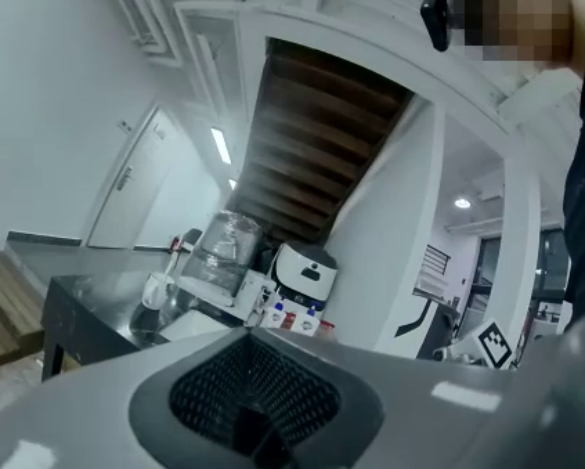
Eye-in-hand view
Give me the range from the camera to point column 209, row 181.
483.7 centimetres
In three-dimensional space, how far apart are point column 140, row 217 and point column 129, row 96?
183.0 centimetres
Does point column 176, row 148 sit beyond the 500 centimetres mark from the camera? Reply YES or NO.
NO
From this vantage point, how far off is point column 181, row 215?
410.2 centimetres
